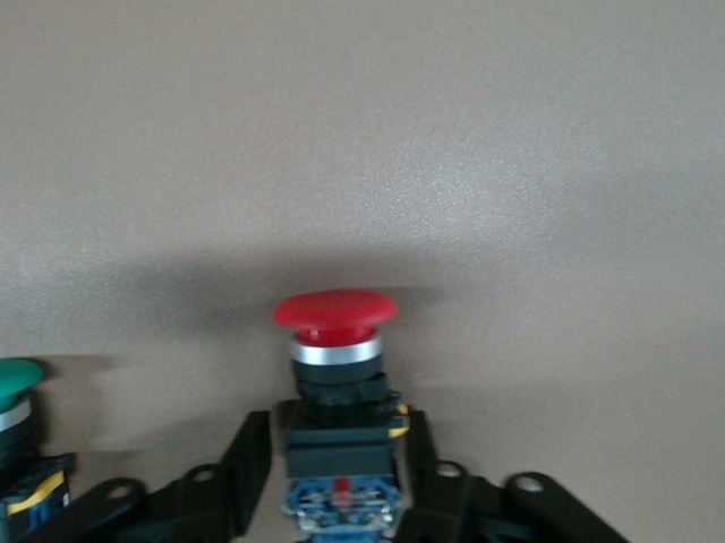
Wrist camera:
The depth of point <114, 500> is 10.3 centimetres.
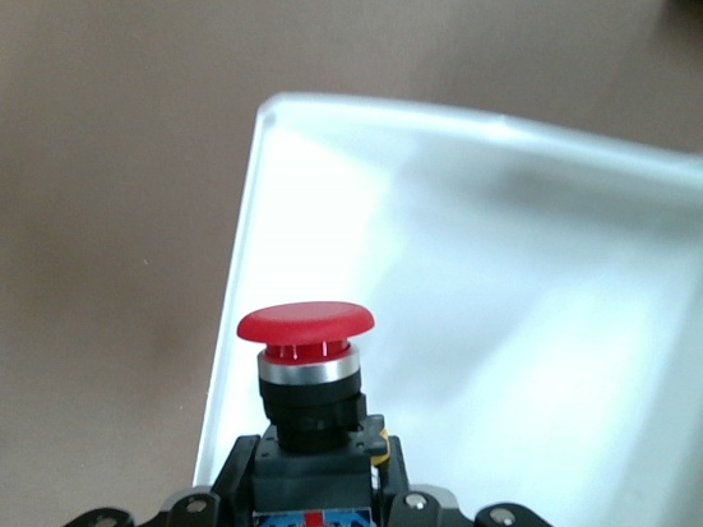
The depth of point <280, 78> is 33.8 centimetres.
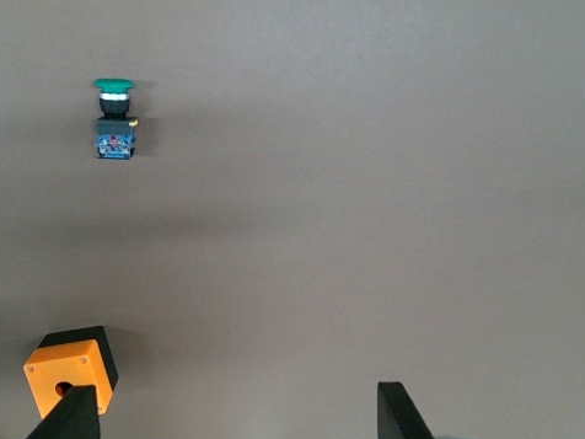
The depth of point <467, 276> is 59.0 centimetres.
